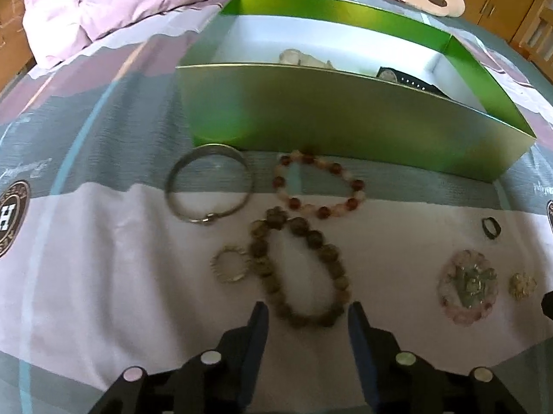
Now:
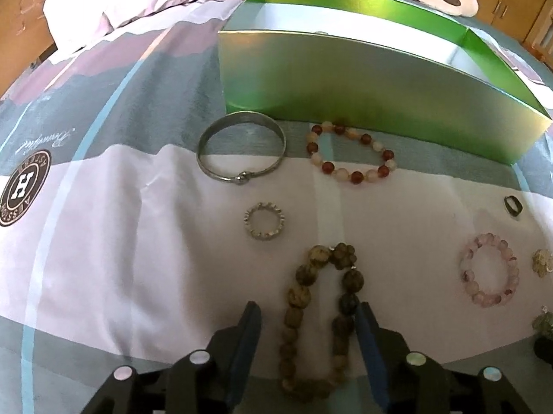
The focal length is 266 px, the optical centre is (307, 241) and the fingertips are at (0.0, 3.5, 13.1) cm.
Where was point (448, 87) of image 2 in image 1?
[425, 112]
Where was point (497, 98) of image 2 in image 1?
[478, 120]
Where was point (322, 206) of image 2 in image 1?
[288, 245]
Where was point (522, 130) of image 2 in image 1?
[503, 149]
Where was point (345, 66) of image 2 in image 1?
[311, 96]
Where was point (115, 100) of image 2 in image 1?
[88, 128]
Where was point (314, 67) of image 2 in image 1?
[279, 98]
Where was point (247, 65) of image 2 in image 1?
[210, 98]
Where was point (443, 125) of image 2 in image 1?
[420, 148]
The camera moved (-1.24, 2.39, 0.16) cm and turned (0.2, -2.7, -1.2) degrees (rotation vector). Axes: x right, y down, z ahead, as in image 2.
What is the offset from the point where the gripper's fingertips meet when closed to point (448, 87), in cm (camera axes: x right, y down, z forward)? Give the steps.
Same point in image 1: (425, 112)
Lens distortion: too large to triangulate
Depth ≈ 14.1 cm
Right of the camera ≈ 9.7 cm
Down from the camera ≈ -10.6 cm
Offset = (right, down, depth) - fingertips = (9.7, -10.6, 14.1) - (0.0, 3.5, 13.1) = (9.7, -14.1, 1.0) cm
Between the fingers? no
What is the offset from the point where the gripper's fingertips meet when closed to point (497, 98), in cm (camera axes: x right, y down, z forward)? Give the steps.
Same point in image 1: (478, 120)
Lens distortion: too large to triangulate
Depth ≈ 13.9 cm
Right of the camera ≈ 14.3 cm
Down from the camera ≈ -10.7 cm
Offset = (right, down, depth) - fingertips = (14.3, -10.7, 13.9) - (0.0, 3.5, 13.1) = (14.3, -14.2, 0.8) cm
Between the fingers? no
